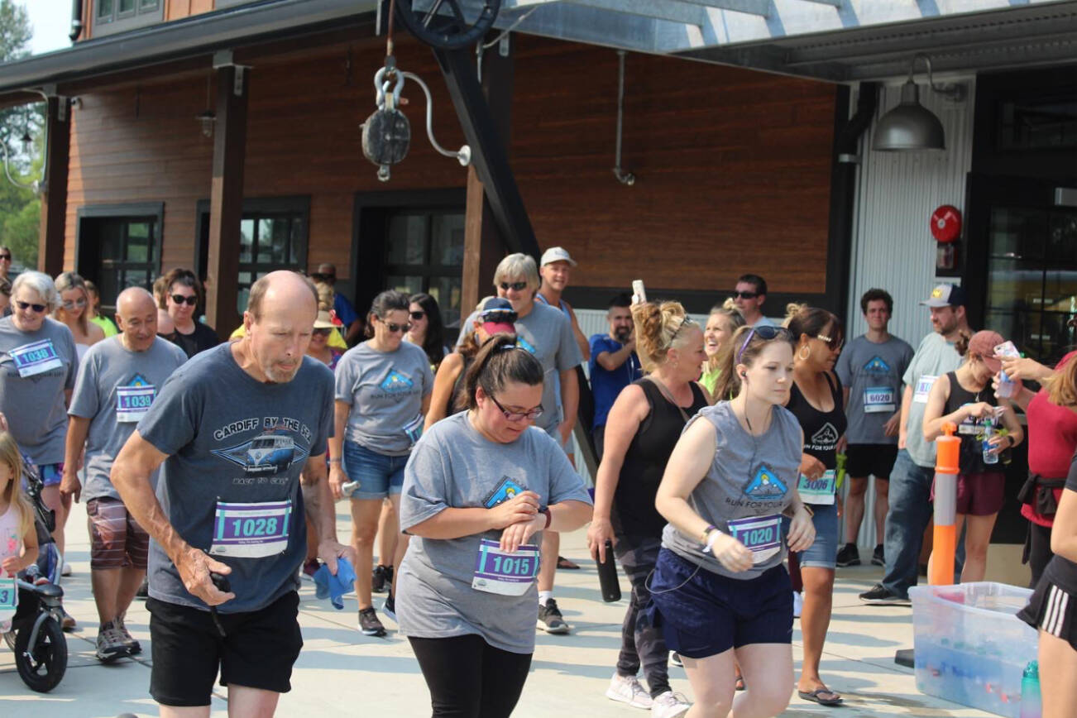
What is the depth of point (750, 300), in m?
18.366
